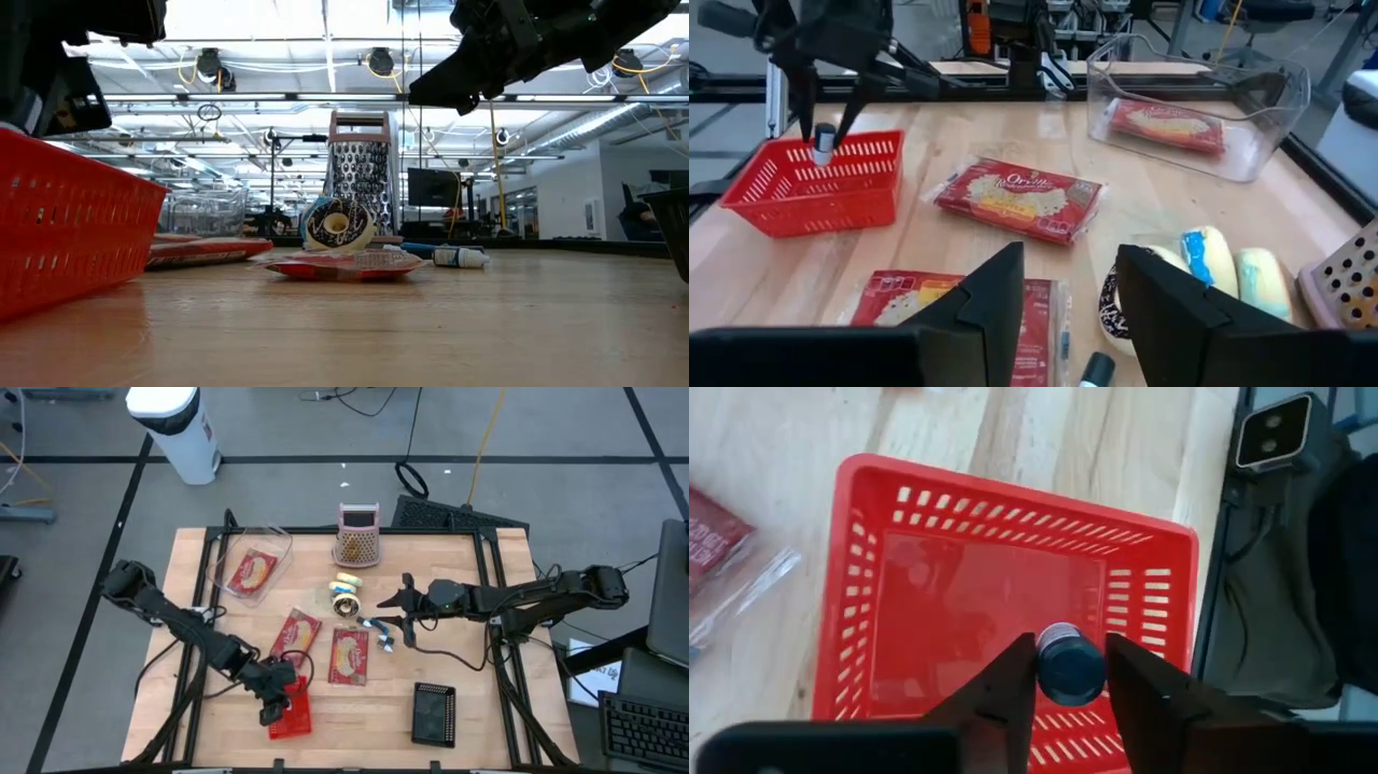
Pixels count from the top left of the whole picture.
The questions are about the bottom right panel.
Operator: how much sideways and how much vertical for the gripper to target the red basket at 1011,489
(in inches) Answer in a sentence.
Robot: Lining up the fingers on the red basket at 1011,489 means moving them 0.8 in left and 1.8 in up.
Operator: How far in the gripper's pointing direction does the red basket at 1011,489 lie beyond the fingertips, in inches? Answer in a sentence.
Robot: Along the tool axis, the red basket at 1011,489 sits beyond the tool tip by 1.3 in.
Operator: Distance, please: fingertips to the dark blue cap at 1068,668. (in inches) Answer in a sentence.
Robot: The dark blue cap at 1068,668 lies roughly 0.6 in from the fingertips.
